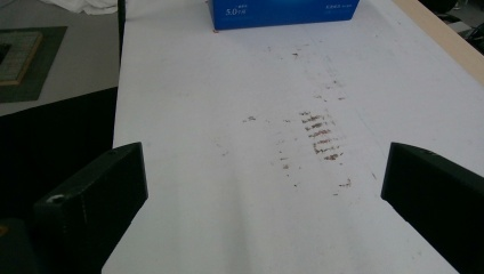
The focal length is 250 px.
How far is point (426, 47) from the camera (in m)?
0.401
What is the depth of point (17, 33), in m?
1.395
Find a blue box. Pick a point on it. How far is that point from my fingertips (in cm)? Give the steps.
Where the fingertips would meet: at (261, 151), depth: about 11.2 cm
Blue box: at (235, 14), depth: about 38.9 cm
Ahead = object depth - fingertip depth = 38.9 - 11.2 = 27.7 cm
Right of the fingertips: about -1.8 cm
Down from the fingertips: about -19.9 cm
Straight-line distance = sqrt(ahead^2 + right^2 + down^2) = sqrt(27.7^2 + (-1.8)^2 + (-19.9)^2) = 34.2 cm
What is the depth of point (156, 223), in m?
0.234
